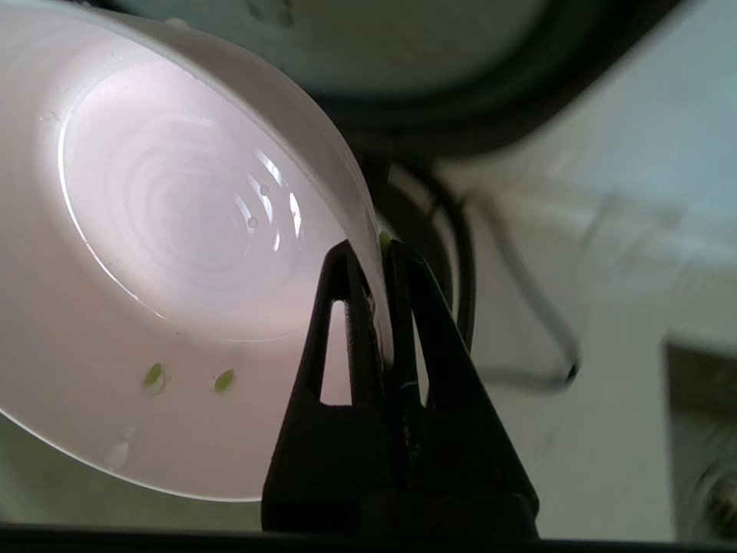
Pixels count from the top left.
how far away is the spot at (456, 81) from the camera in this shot 24.1 cm
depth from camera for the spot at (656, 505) 43.3 cm
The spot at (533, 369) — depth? 47.5 cm
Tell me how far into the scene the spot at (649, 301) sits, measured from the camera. 53.1 cm
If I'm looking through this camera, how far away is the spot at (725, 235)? 53.7 cm
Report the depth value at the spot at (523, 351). 48.2 cm
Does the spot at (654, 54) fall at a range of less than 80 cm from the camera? Yes
